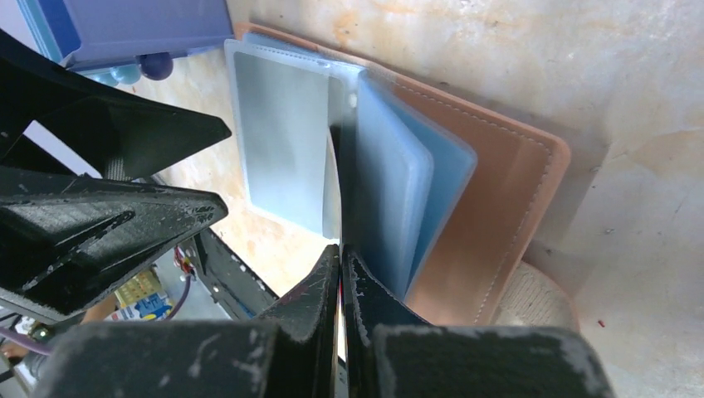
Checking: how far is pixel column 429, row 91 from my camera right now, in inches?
about 4.4 in
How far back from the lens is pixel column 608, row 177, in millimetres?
about 88 mm
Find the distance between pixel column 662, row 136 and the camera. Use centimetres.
about 7.8 cm
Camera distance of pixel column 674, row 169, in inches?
about 3.1 in
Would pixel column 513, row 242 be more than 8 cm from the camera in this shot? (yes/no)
yes
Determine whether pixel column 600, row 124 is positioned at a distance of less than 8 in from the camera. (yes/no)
yes
